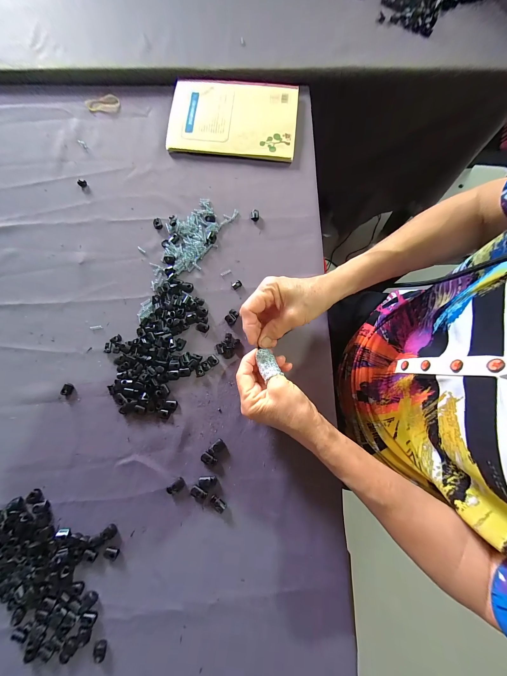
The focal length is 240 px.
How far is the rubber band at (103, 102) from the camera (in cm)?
41.0
